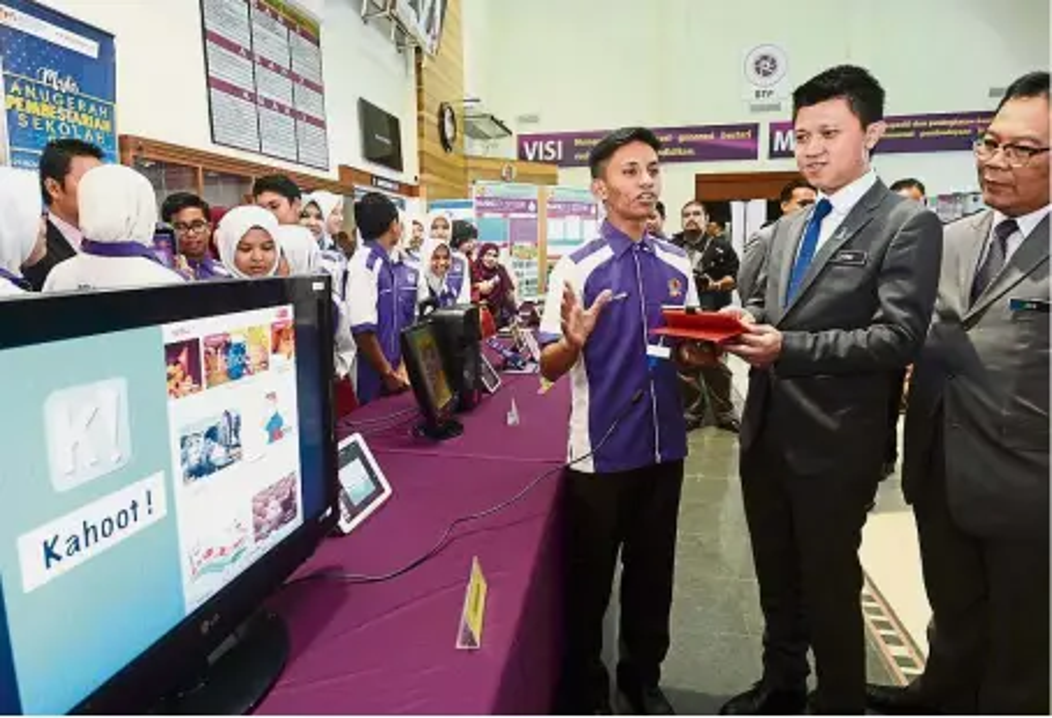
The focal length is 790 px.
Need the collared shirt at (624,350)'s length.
62 cm
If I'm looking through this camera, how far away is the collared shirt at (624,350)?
204 cm
